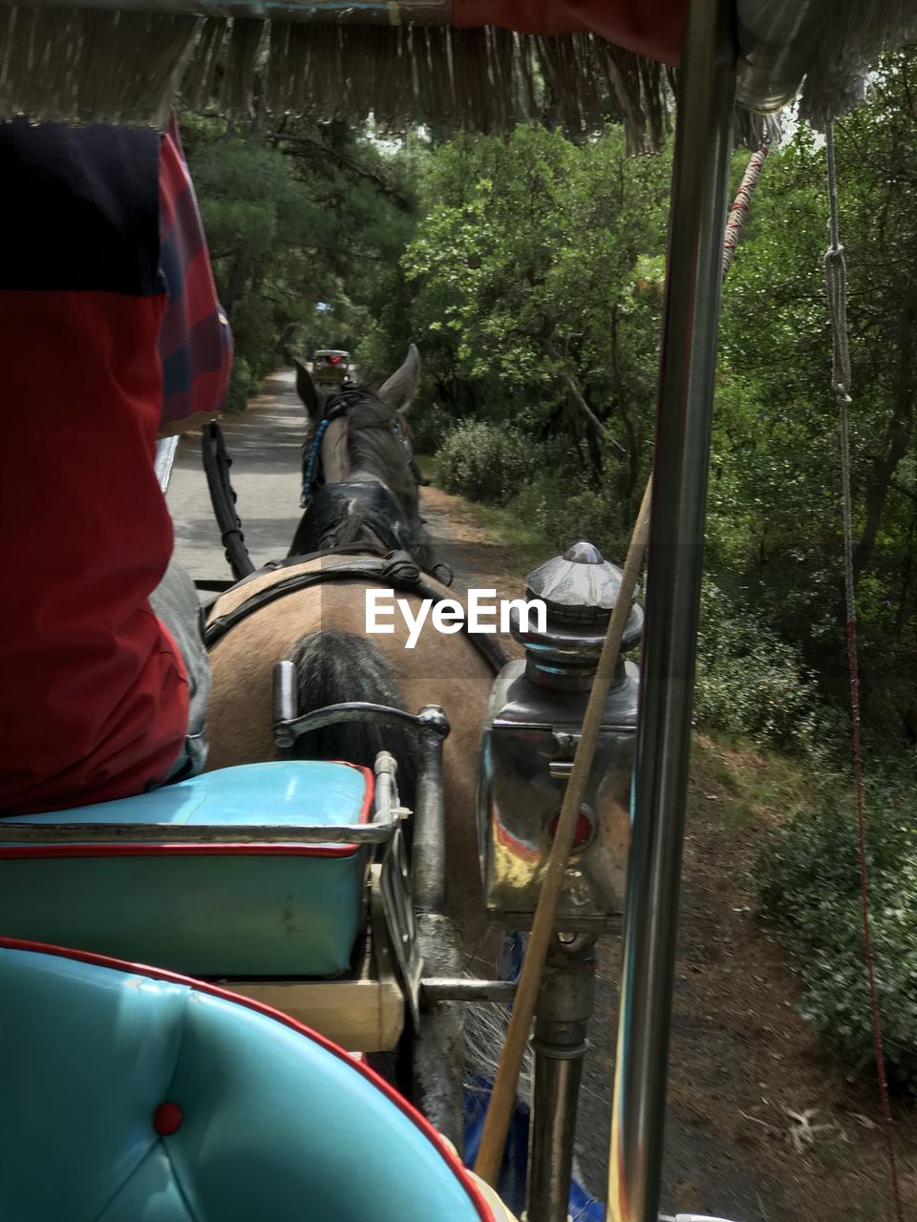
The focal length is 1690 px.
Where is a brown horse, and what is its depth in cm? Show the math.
Position in the image: (345, 633)
Opposite edges: (301, 369), (472, 951)
Size in the image = √((472 - 301)² + (951 - 369)²) = 607 px
Real size ≈ 115.4 cm
Depth = focal length · real size / size in the image = 1690 · 115.4 / 607 = 321.3 cm
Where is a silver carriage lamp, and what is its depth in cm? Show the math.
Position in the image: (550, 747)
Opposite edges: (558, 926), (580, 541)
Size in the image = √((580 - 558)² + (926 - 541)²) = 386 px
Real size ≈ 50.5 cm
Depth = focal length · real size / size in the image = 1690 · 50.5 / 386 = 221.1 cm
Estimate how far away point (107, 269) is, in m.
2.11
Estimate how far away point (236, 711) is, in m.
3.20
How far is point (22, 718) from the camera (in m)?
2.14
